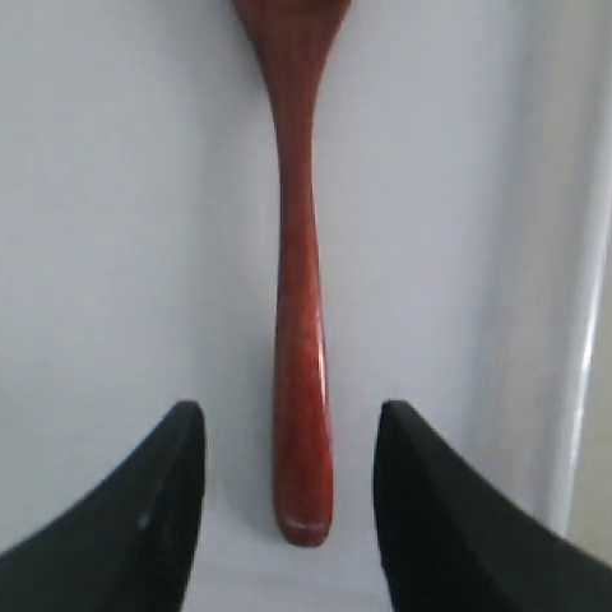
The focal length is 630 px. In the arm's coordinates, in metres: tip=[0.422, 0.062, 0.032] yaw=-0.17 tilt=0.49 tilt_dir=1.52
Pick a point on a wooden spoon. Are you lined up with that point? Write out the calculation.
Wooden spoon: at (291, 32)
Where the gripper would land: (299, 423)
Gap right in the picture ≈ -0.005 m
Gap up in the picture ≈ 0.104 m
Picture right, in the arm's axes = (cos(yaw), sin(yaw)) = (cos(-0.17), sin(-0.17)) = (0.986, -0.169)
Picture up, in the arm's axes = (-sin(yaw), cos(yaw)) = (0.169, 0.986)
Move = gap right × picture right + gap up × picture up = -0.005 × (0.986, -0.169) + 0.104 × (0.169, 0.986) = (0.013, 0.103) m
Target = tip + move = (0.422, 0.062) + (0.013, 0.103) = (0.435, 0.165) m
Length of the move = √(0.013² + 0.103²) = 0.104 m
Lined up (within 0.02 m)? 0.104 ≥ 0.02, so no
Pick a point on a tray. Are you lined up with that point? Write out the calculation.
Tray: at (84, 181)
Where the gripper would land: (299, 423)
Gap right in the picture ≈ -0.063 m
Gap up in the picture ≈ 0.064 m
Picture right, in the arm's axes = (cos(yaw), sin(yaw)) = (cos(-0.17), sin(-0.17)) = (0.986, -0.169)
Picture up, in the arm's axes = (-sin(yaw), cos(yaw)) = (0.169, 0.986)
Move = gap right × picture right + gap up × picture up = -0.063 × (0.986, -0.169) + 0.064 × (0.169, 0.986) = (-0.051, 0.074) m
Target = tip + move = (0.422, 0.062) + (-0.051, 0.074) = (0.371, 0.136) m
Length of the move = √((-0.051)² + 0.074²) = 0.090 m
Lined up (within 0.02 m)? 0.090 ≥ 0.02, so no
